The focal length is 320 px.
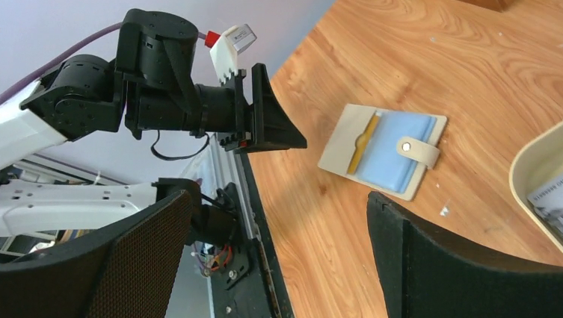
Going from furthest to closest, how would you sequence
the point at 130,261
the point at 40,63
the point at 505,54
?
1. the point at 40,63
2. the point at 505,54
3. the point at 130,261

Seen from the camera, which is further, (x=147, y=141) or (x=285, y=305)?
(x=147, y=141)

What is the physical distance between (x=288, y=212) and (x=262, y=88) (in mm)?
200

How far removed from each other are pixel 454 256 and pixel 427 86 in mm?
365

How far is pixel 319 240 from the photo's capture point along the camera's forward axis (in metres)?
0.423

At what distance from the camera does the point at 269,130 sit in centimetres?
39.7

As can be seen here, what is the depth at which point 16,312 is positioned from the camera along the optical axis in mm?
58

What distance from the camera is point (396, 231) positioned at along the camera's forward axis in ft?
0.351

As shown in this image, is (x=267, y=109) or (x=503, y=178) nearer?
(x=503, y=178)

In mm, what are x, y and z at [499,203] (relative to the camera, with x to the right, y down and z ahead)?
(197, 40, 282)

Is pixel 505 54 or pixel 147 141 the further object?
pixel 147 141

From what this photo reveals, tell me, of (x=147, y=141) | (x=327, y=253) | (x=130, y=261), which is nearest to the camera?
(x=130, y=261)

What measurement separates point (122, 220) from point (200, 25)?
60.8 cm

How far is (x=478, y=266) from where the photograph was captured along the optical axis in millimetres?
62

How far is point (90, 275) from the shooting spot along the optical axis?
7.7cm

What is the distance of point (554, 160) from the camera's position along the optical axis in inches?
10.10

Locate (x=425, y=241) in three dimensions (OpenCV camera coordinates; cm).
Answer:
(3.9, 2.2, 8.5)

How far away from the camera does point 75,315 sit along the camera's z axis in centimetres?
7.2

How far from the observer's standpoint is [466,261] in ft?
0.221

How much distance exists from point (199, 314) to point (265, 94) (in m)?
0.399

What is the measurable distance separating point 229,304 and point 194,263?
0.159 m

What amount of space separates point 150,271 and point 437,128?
13.28 inches

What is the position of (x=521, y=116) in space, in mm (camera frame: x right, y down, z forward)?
(229, -41, 296)
